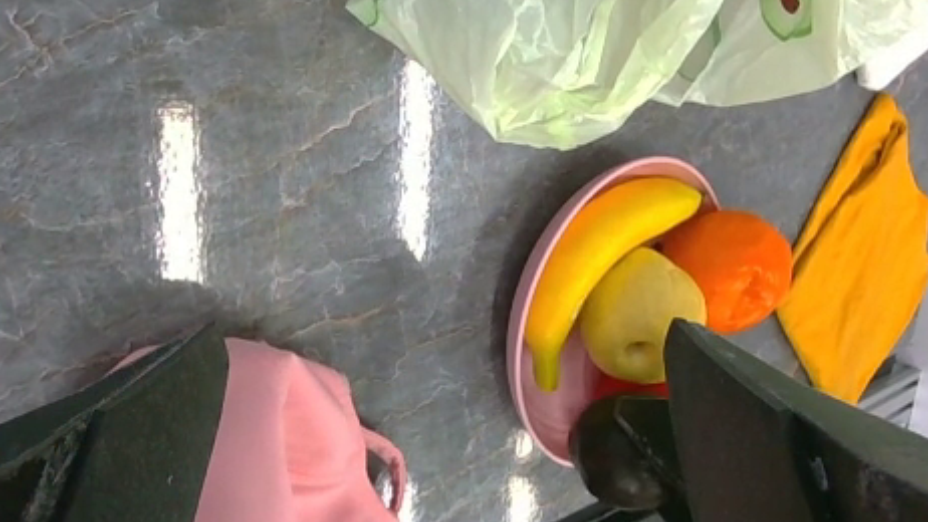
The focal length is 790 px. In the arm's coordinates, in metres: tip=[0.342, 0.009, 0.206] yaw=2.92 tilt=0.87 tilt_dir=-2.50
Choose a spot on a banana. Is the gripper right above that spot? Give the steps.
Banana: pixel (637, 209)
Where the gripper would land: (132, 185)
Offset right in the picture ≈ 0.270 m
Offset up in the picture ≈ -0.043 m
Picture right, in the arm's axes = (cos(yaw), sin(yaw)) = (cos(2.92), sin(2.92)) = (-0.976, 0.220)
Picture up, in the arm's axes = (-sin(yaw), cos(yaw)) = (-0.220, -0.976)
Move = offset right * picture right + offset up * picture up = 0.270 * (-0.976, 0.220) + (-0.043) * (-0.220, -0.976) = (-0.254, 0.101) m
Target = tip + move = (0.342, 0.009) + (-0.254, 0.101) = (0.088, 0.110) m
Distance to move = sqrt((-0.254)^2 + 0.101^2) = 0.273 m
Lined up (within 0.02 m)? 0.273 >= 0.02, so no
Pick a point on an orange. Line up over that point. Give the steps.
Orange: pixel (732, 253)
Where the gripper would land: (132, 185)
Offset right in the picture ≈ 0.335 m
Offset up in the picture ≈ -0.075 m
Picture right, in the arm's axes = (cos(yaw), sin(yaw)) = (cos(2.92), sin(2.92)) = (-0.976, 0.220)
Picture up, in the arm's axes = (-sin(yaw), cos(yaw)) = (-0.220, -0.976)
Move = offset right * picture right + offset up * picture up = 0.335 * (-0.976, 0.220) + (-0.075) * (-0.220, -0.976) = (-0.310, 0.147) m
Target = tip + move = (0.342, 0.009) + (-0.310, 0.147) = (0.032, 0.156) m
Distance to move = sqrt((-0.310)^2 + 0.147^2) = 0.343 m
Lined up already (within 0.02 m)? 0.343 >= 0.02, so no
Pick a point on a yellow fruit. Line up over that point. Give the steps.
Yellow fruit: pixel (643, 294)
Where the gripper would land: (132, 185)
Offset right in the picture ≈ 0.252 m
Offset up in the picture ≈ -0.084 m
Picture right, in the arm's axes = (cos(yaw), sin(yaw)) = (cos(2.92), sin(2.92)) = (-0.976, 0.220)
Picture up, in the arm's axes = (-sin(yaw), cos(yaw)) = (-0.220, -0.976)
Move = offset right * picture right + offset up * picture up = 0.252 * (-0.976, 0.220) + (-0.084) * (-0.220, -0.976) = (-0.227, 0.137) m
Target = tip + move = (0.342, 0.009) + (-0.227, 0.137) = (0.115, 0.146) m
Distance to move = sqrt((-0.227)^2 + 0.137^2) = 0.265 m
Lined up already (within 0.02 m)? 0.265 >= 0.02, so no
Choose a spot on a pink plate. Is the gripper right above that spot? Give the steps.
Pink plate: pixel (549, 414)
Where the gripper would land: (132, 185)
Offset right in the picture ≈ 0.220 m
Offset up in the picture ≈ -0.164 m
Picture right, in the arm's axes = (cos(yaw), sin(yaw)) = (cos(2.92), sin(2.92)) = (-0.976, 0.220)
Picture up, in the arm's axes = (-sin(yaw), cos(yaw)) = (-0.220, -0.976)
Move = offset right * picture right + offset up * picture up = 0.220 * (-0.976, 0.220) + (-0.164) * (-0.220, -0.976) = (-0.179, 0.208) m
Target = tip + move = (0.342, 0.009) + (-0.179, 0.208) = (0.163, 0.217) m
Distance to move = sqrt((-0.179)^2 + 0.208^2) = 0.274 m
Lined up (within 0.02 m)? 0.274 >= 0.02, so no
